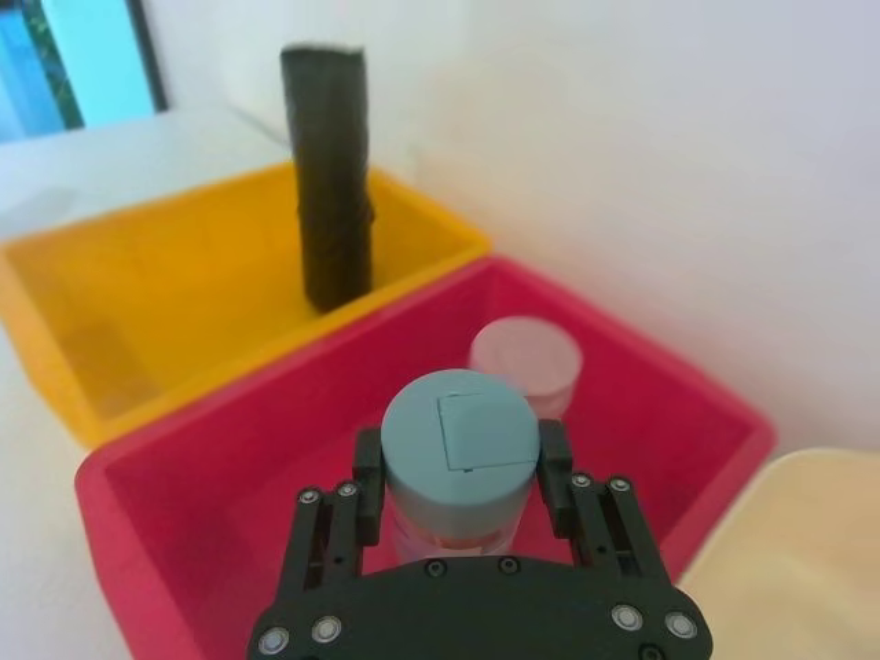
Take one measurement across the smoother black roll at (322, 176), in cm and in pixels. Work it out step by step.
True size ≈ 3.8 cm
Edge pixels: (298, 179), (366, 173)
Size in pixels = √((366 − 298)² + (179 − 173)²) = 68 px
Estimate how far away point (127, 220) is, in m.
0.332
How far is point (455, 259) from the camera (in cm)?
31.3
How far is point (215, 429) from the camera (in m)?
0.230
